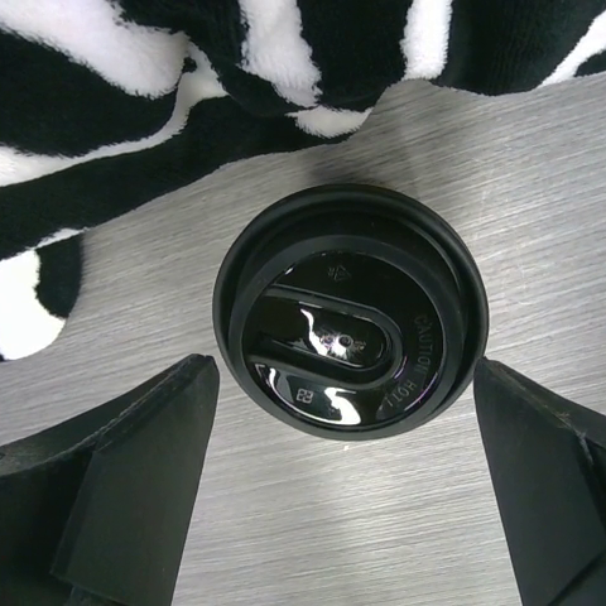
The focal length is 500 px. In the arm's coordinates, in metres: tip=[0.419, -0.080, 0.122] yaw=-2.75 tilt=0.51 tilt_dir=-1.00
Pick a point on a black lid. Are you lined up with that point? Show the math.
Black lid: at (352, 316)
Going straight down, the gripper lands at: (344, 366)
Offset right in the image ≈ 0.003 m
Offset up in the image ≈ 0.017 m
Image right, in the arm's axes = (cos(yaw), sin(yaw)) = (cos(-2.75), sin(-2.75)) = (-0.924, -0.382)
Image up, in the arm's axes = (-sin(yaw), cos(yaw)) = (0.382, -0.924)
Move = offset right · image right + offset up · image up = 0.003 · (-0.924, -0.382) + 0.017 · (0.382, -0.924) = (0.004, -0.017) m
New position = tip + move = (0.419, -0.080) + (0.004, -0.017) = (0.423, -0.097) m
Distance to move = √(0.004² + (-0.017)²) = 0.017 m
Lined up (within 0.02 m)? 0.017 < 0.02, so yes
